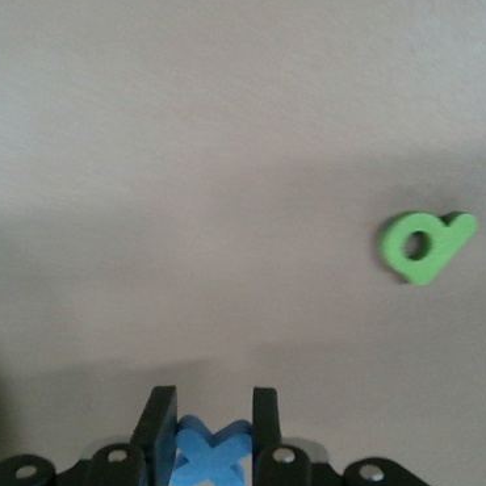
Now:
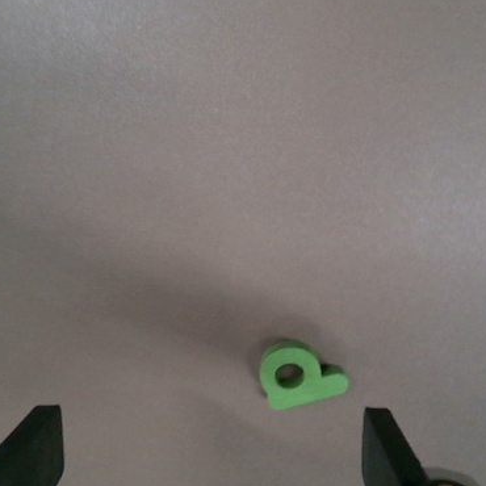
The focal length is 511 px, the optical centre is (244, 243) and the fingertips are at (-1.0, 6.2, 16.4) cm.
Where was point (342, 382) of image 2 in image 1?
[470, 221]
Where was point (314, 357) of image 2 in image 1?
[430, 215]
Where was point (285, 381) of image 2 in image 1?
[416, 254]
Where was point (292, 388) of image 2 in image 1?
[426, 255]
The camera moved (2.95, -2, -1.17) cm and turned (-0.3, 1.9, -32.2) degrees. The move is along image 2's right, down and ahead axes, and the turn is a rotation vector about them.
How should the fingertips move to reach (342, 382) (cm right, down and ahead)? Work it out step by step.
In image 1: (470, 221)
Lens distortion: small
Corrected for the turn = (470, 221) rotated by (0.3, -1.9, 32.2) degrees = (429, 336)
Parallax in x = 429 - 342 = 87 px
Pixels from centre = 429 - 244 = 185 px
Depth = (focal length * move right - pixels from centre * move ahead) / parallax = (511 * 2.95 - 185 * (-1.17)) / 87 = (1507.45 - (-216.45)) / 87 = 1723.9 / 87 = 19.8 cm
Right of the camera = (x - centre x) * depth / focal length = (342 - 244) * 19.8 / 511 = 3.8 cm
Down from the camera = (y - centre y) * depth / focal length = (382 - 243) * 19.8 / 511 = 5.4 cm
Offset = (right, down, depth) - fingertips = (3.8, 5.4, 19.8) - (-1.0, 6.2, 16.4) = (4.8, -0.8, 3.4) cm
Between the fingers? no
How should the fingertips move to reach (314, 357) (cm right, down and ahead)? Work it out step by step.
In image 1: (430, 215)
Lens distortion: small
Corrected for the turn = (430, 215) rotated by (0.3, -1.9, 32.2) degrees = (399, 310)
Parallax in x = 399 - 314 = 85 px
Pixels from centre = 399 - 244 = 155 px
Depth = (focal length * move right - pixels from centre * move ahead) / parallax = (511 * 2.95 - 155 * (-1.17)) / 85 = (1507.45 - (-181.35)) / 85 = 1688.8 / 85 = 19.9 cm
Right of the camera = (x - centre x) * depth / focal length = (314 - 244) * 19.9 / 511 = 2.7 cm
Down from the camera = (y - centre y) * depth / focal length = (357 - 243) * 19.9 / 511 = 4.4 cm
Offset = (right, down, depth) - fingertips = (2.7, 4.4, 19.9) - (-1.0, 6.2, 16.4) = (3.7, -1.8, 3.5) cm
Between the fingers? no
